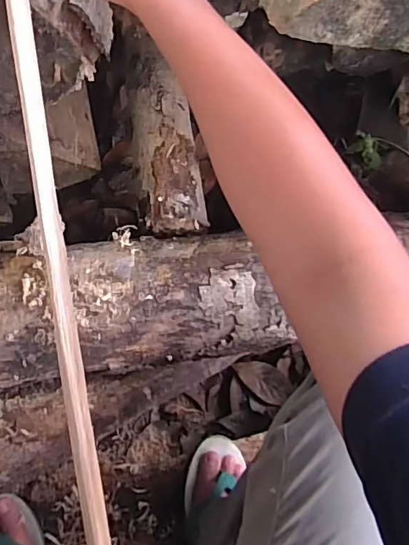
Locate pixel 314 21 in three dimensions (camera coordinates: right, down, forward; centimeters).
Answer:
(8.7, -20.0, 36.0)

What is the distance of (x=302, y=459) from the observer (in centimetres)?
45.8

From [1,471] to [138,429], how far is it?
1.171 feet

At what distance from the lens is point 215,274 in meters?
0.66

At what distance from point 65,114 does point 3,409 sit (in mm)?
481

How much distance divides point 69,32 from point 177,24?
0.15 m

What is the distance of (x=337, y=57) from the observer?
0.68 m

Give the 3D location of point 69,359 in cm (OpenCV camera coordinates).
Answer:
(-12.4, 7.3, 45.5)

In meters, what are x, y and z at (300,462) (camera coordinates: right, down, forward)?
(0.079, 0.154, 0.460)

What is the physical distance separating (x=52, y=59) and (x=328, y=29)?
0.26 m

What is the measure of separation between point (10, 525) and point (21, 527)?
1.5 centimetres

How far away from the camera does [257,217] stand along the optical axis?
1.065ft

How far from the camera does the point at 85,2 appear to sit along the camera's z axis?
419 mm

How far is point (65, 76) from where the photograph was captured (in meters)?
0.46

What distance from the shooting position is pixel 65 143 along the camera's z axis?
0.80m

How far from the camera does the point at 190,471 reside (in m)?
0.81

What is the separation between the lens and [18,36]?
0.38 meters
